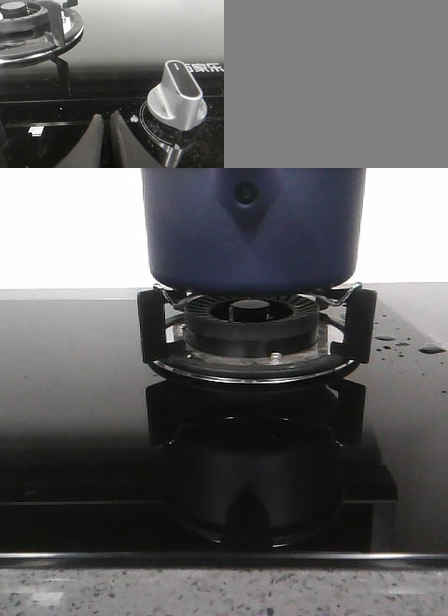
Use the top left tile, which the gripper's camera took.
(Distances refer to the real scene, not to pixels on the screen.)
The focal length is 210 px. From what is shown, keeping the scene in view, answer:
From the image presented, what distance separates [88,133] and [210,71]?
0.623ft

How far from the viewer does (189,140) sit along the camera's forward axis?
0.160m

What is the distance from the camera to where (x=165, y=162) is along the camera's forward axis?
145mm

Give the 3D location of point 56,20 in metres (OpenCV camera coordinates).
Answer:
(-0.062, -0.072, 0.232)

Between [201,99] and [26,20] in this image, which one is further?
[26,20]

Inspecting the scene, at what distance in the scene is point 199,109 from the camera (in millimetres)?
154

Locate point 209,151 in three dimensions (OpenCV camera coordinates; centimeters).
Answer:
(6.8, 4.7, 15.3)

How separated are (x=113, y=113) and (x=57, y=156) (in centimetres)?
5.6

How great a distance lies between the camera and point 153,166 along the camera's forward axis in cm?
7.1

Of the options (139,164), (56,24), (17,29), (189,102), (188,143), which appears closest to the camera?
(139,164)

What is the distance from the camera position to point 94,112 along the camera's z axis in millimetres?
182

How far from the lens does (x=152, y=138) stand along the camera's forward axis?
0.160 meters

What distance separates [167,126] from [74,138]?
7.1 cm

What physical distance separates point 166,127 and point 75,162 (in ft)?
0.361

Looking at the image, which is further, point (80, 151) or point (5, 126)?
point (5, 126)

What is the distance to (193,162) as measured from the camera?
14.6 cm

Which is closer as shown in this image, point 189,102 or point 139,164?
point 139,164

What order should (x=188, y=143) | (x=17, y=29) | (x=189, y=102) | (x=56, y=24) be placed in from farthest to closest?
(x=17, y=29)
(x=56, y=24)
(x=188, y=143)
(x=189, y=102)

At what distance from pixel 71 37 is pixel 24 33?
61 millimetres

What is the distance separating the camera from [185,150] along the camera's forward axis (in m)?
0.152

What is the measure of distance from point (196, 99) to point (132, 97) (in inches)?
2.75

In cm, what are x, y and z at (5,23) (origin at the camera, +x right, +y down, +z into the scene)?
(-13.4, -7.6, 25.8)

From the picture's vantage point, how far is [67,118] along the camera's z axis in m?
0.177
